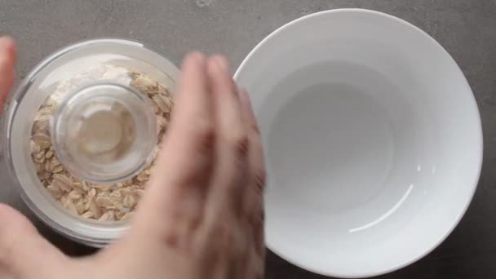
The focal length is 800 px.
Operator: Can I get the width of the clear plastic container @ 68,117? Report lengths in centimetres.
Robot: My estimate is 12.0 centimetres.
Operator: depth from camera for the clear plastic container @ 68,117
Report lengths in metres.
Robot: I'd estimate 0.481 metres.
